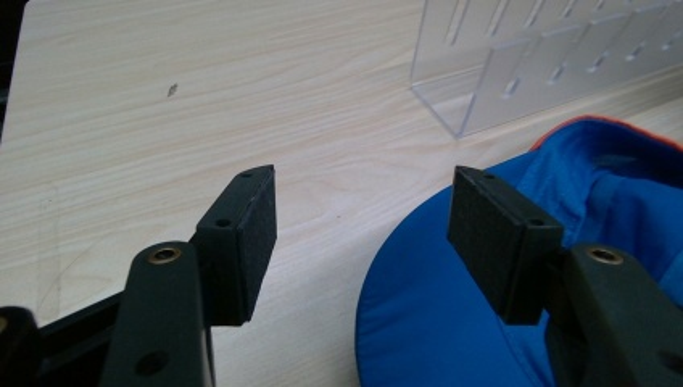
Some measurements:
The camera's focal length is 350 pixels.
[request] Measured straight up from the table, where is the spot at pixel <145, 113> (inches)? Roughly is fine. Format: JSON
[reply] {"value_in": 0}
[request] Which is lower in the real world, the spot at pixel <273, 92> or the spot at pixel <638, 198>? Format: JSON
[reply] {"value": "spot at pixel <273, 92>"}
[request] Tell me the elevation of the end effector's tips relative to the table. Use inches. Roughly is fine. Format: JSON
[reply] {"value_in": 3}
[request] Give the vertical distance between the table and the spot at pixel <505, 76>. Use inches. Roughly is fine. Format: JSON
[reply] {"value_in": 2}
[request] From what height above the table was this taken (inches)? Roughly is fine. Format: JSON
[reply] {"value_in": 7}
